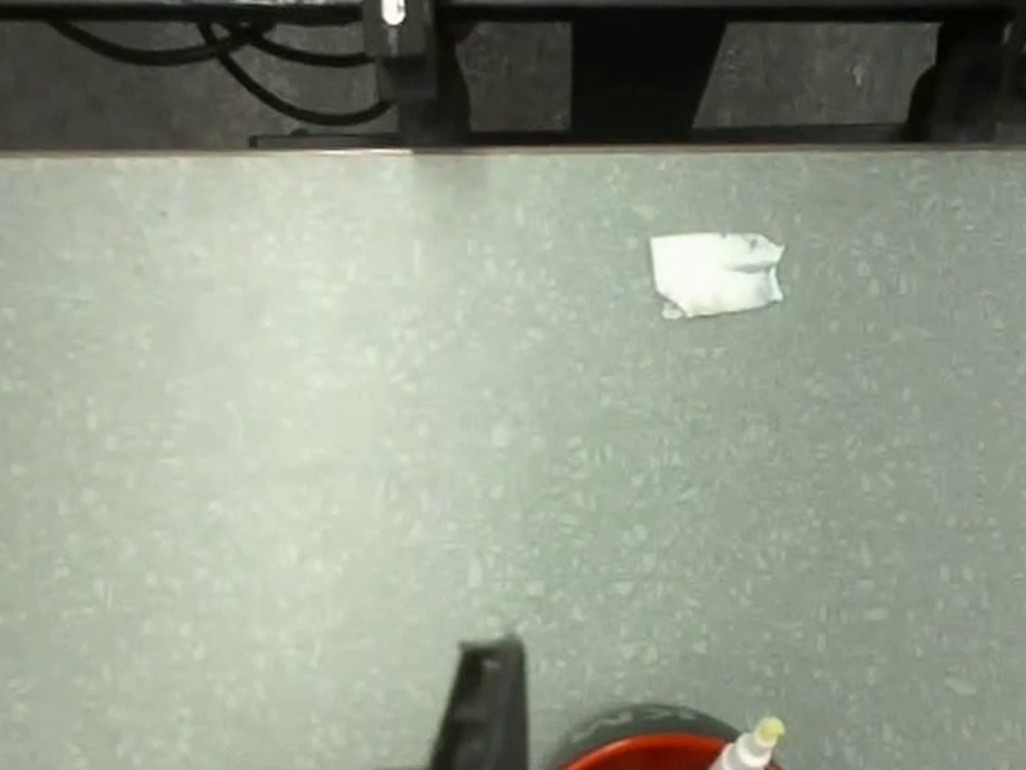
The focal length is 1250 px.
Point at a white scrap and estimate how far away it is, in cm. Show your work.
Pixel: (714, 268)
Opposite edges: (654, 278), (775, 270)
Size in the image = sqrt((775 - 654)^2 + (278 - 270)^2) = 121 px
Physical size ≈ 3.8 cm
Depth = focal length * physical size / size in the image = 1250 * 3.8 / 121 = 39.3 cm
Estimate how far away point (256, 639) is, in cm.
39.7
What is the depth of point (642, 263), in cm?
39.3
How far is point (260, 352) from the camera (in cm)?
39.1
